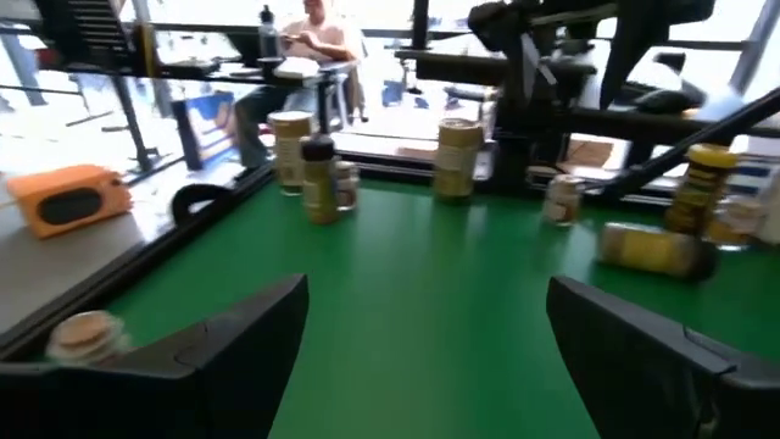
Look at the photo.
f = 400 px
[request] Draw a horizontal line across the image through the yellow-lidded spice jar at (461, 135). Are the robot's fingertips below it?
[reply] Yes.
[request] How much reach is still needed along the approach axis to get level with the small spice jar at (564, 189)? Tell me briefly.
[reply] 38.1cm from the fingertips.
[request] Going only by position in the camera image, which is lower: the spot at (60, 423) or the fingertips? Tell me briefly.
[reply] In the camera image, the spot at (60, 423) appears lower than the fingertips.
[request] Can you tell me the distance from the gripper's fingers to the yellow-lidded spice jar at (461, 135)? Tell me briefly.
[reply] 41.9cm, roughly.
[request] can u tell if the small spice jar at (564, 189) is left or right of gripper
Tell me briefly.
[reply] Right, that's it.
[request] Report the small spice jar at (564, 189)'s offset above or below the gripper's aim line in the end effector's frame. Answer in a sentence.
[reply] Move the gripper 7.3cm down.
